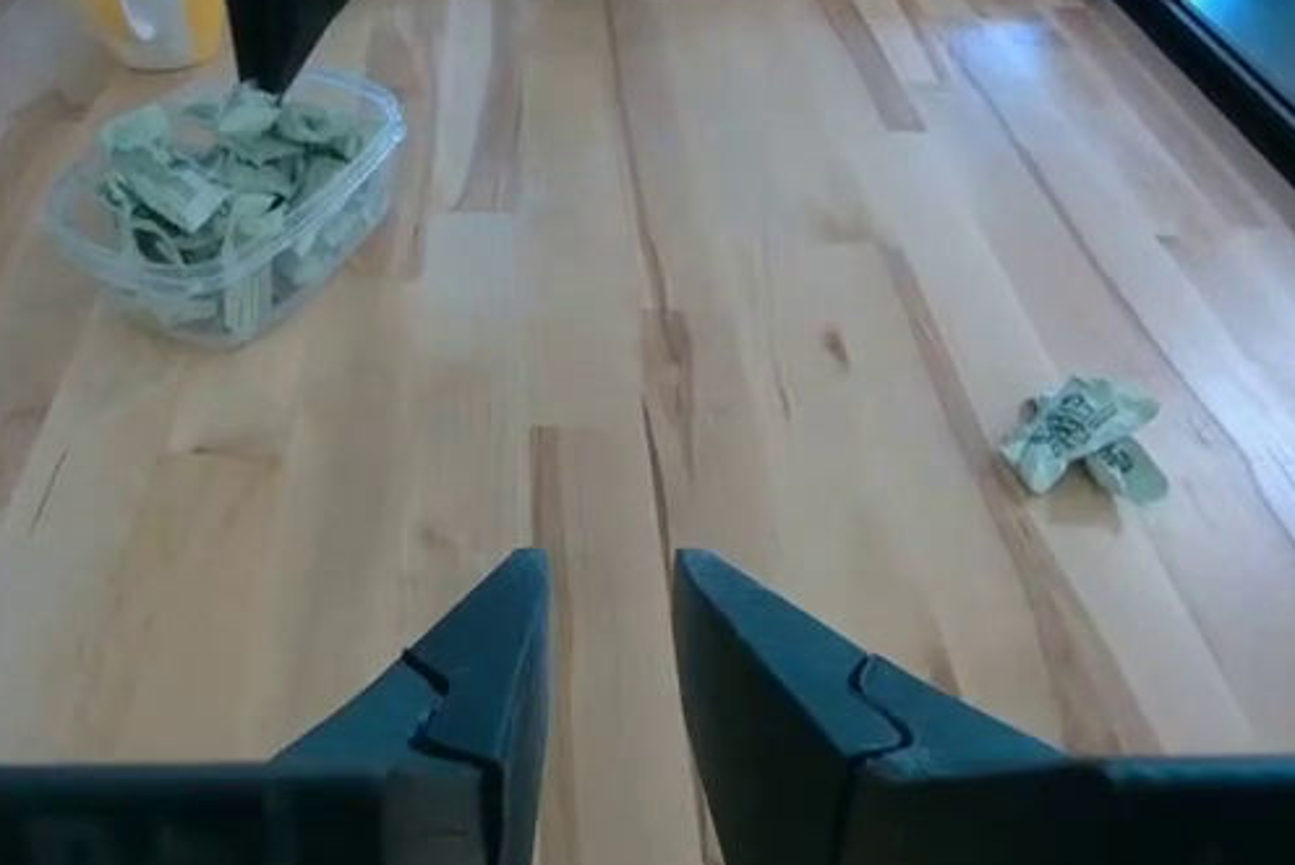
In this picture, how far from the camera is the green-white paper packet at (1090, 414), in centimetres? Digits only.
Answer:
31.2
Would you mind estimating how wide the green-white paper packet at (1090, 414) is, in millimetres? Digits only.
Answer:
27
